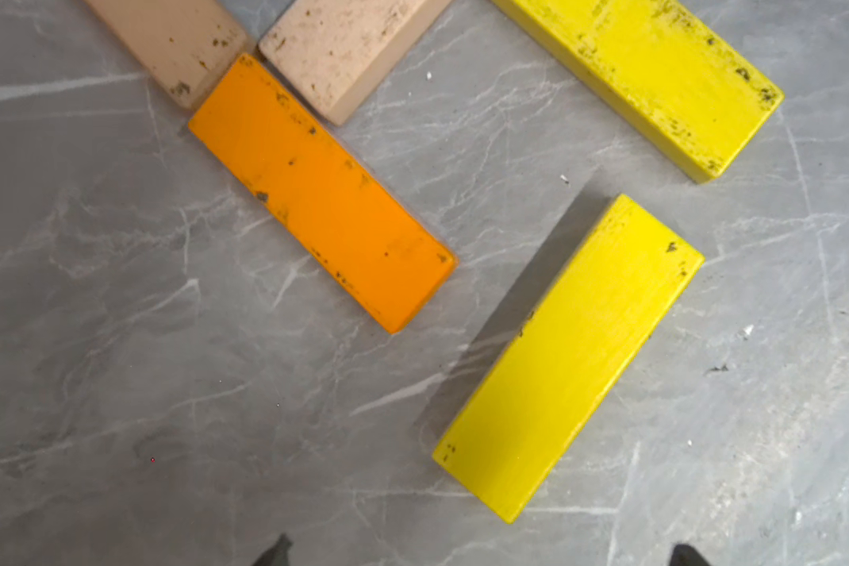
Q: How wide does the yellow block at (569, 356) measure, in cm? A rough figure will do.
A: 3 cm
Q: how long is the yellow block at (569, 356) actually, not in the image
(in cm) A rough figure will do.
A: 9 cm
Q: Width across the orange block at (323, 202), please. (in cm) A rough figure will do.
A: 3 cm
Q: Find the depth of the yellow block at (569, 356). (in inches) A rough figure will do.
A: 6 in
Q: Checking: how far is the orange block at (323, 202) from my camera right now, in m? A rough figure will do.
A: 0.16 m
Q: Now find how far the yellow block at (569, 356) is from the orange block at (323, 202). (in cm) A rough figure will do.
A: 8 cm
